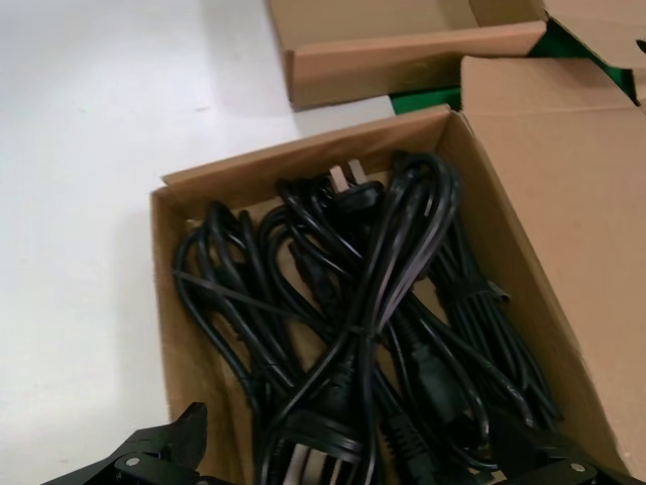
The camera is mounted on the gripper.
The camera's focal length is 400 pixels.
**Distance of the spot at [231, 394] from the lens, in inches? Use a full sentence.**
From where the picture was taken, the spot at [231, 394] is about 9.2 in away.

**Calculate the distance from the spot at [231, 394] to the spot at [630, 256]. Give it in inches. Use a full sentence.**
The Euclidean distance from the spot at [231, 394] to the spot at [630, 256] measures 9.7 in.

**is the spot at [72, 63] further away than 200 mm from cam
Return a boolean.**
true

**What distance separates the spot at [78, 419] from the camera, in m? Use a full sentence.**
The spot at [78, 419] lies at roughly 0.234 m from the camera.

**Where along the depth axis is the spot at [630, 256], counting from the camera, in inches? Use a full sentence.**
The distance between the lens and the spot at [630, 256] is 9.0 in.

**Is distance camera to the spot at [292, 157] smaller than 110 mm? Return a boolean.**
false

